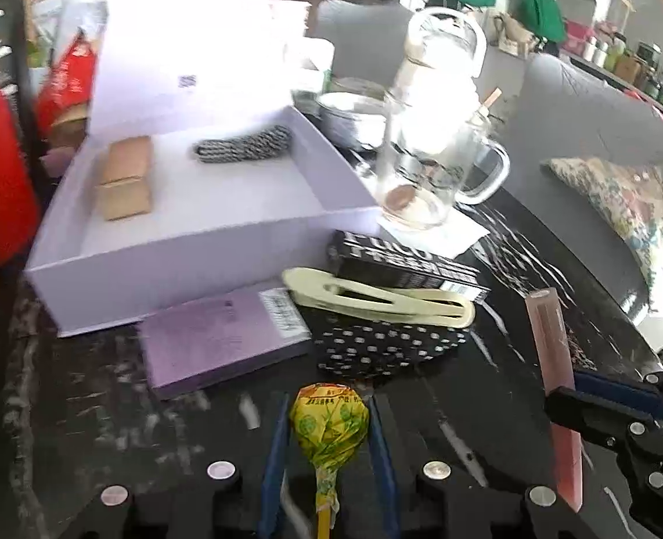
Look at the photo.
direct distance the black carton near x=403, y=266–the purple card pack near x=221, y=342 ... 11.4 cm
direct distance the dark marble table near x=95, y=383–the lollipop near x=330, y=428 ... 15.2 cm
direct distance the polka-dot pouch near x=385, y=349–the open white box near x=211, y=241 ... 11.6 cm
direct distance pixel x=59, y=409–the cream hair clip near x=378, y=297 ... 20.5 cm
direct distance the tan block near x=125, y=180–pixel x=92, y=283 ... 11.9 cm
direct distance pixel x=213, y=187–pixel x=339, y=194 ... 12.4 cm
